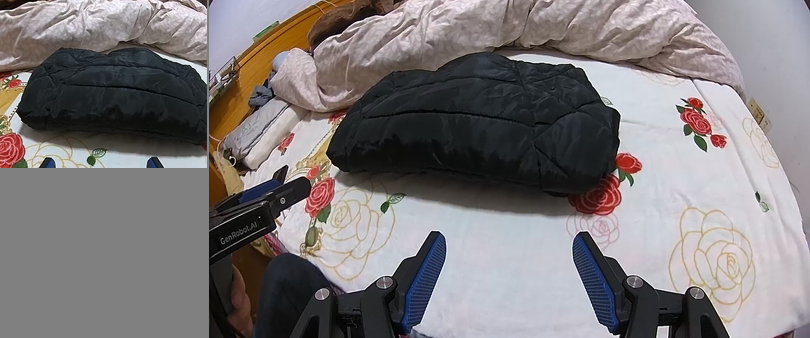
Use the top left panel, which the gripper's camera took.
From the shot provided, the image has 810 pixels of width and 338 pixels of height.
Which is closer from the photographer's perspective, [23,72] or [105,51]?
[23,72]

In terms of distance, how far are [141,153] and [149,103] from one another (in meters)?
0.113

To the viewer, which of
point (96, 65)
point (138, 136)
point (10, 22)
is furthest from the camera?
point (10, 22)

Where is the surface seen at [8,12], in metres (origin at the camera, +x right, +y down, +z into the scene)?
(-0.324, -0.279, 0.430)

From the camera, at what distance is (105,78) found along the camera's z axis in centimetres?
31.7

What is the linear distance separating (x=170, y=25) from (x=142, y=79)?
47.6 centimetres

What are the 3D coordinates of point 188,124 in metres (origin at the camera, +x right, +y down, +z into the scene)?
(0.175, 0.075, 0.273)

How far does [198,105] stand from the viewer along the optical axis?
12.17 inches

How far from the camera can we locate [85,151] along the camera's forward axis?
0.293 metres

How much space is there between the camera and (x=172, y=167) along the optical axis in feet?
0.900

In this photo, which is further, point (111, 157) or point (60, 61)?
point (60, 61)

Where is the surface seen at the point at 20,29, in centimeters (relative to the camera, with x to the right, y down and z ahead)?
(-27.1, -19.7, 43.9)

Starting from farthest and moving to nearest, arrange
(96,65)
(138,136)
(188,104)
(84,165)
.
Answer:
1. (96,65)
2. (138,136)
3. (188,104)
4. (84,165)

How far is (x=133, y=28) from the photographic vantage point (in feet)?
2.149

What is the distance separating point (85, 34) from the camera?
0.536 m

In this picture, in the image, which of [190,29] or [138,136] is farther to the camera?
[190,29]

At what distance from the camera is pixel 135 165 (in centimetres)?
27.6

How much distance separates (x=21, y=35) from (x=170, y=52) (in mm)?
650

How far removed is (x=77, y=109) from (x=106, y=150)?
0.358ft

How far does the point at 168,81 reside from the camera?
0.318 m

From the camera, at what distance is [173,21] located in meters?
0.625

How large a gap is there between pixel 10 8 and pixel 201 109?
2.834 feet

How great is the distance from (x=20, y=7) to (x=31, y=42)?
14.0 cm
